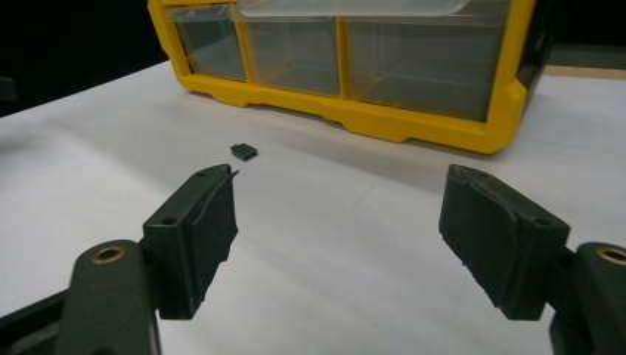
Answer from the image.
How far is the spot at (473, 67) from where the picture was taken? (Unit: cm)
21.1cm
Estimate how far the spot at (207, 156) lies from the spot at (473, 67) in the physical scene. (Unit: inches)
8.7in
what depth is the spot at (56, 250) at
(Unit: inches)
8.3in
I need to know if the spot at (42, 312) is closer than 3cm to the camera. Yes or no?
no
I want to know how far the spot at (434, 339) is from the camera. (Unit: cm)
13.7cm
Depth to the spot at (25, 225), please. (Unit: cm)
23.5cm
